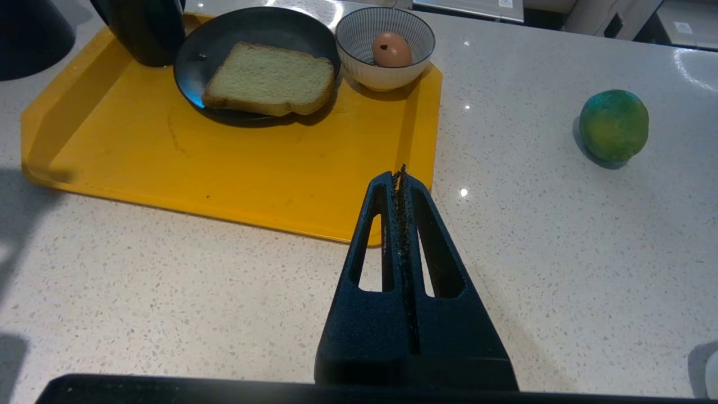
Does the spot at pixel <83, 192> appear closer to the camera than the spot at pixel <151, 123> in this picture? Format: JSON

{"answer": true}

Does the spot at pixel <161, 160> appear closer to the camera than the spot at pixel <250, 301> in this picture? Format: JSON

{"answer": false}

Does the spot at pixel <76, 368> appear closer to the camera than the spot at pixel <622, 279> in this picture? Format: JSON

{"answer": true}

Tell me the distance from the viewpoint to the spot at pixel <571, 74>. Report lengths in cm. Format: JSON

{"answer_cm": 48.9}

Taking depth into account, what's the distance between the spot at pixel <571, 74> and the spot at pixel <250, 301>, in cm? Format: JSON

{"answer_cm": 49.8}

